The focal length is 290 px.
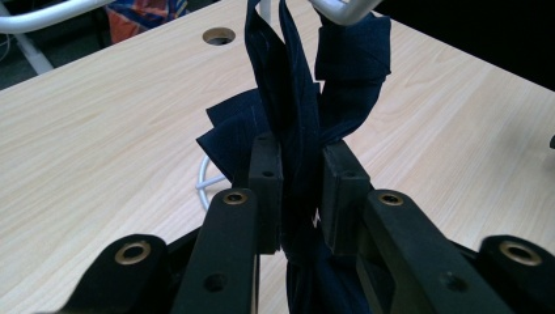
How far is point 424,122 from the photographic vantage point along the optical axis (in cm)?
34.4

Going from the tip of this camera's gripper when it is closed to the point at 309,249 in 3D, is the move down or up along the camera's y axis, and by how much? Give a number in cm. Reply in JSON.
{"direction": "down", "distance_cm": 3.0}

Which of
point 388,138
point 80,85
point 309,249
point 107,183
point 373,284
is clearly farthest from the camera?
point 80,85

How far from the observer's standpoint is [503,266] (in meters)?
0.06

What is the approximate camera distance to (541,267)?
56 mm

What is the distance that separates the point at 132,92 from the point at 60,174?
12.6 cm

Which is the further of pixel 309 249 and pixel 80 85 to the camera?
pixel 80 85

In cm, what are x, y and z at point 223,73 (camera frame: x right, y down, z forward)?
(-7.3, -11.2, 38.0)

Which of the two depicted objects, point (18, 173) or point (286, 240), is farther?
point (18, 173)

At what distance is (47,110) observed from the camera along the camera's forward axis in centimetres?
32.5

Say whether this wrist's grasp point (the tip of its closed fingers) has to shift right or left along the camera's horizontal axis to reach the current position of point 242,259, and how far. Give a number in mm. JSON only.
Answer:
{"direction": "left", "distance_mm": 17}

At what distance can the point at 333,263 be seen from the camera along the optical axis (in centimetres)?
9.6

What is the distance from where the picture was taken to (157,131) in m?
0.32

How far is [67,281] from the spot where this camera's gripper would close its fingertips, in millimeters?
227

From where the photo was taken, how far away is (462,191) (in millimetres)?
289

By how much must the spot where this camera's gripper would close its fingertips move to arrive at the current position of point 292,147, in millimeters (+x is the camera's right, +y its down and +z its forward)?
(-5, -6, -10)

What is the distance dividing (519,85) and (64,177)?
57.3 centimetres

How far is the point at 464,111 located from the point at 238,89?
28.8 cm

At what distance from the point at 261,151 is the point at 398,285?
5.8 cm

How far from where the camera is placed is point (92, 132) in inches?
12.17

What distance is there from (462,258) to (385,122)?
30.5cm

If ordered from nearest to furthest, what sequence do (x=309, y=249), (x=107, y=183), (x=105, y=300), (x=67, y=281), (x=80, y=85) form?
(x=105, y=300) → (x=309, y=249) → (x=67, y=281) → (x=107, y=183) → (x=80, y=85)

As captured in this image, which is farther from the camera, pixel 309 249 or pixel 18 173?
pixel 18 173

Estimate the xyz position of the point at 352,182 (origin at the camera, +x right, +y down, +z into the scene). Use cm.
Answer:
(2.2, 0.7, 8.2)

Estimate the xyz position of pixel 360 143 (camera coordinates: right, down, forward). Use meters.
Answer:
(0.093, -0.016, 0.319)

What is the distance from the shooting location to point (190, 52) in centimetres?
40.4

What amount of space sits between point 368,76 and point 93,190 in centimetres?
27.5
